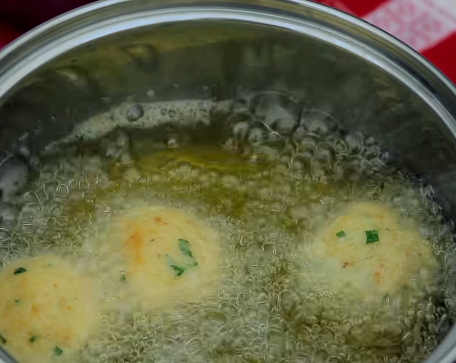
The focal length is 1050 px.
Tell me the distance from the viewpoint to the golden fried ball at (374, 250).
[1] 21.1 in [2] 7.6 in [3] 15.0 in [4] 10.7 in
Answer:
3
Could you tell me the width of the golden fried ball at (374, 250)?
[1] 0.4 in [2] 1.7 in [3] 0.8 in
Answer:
2
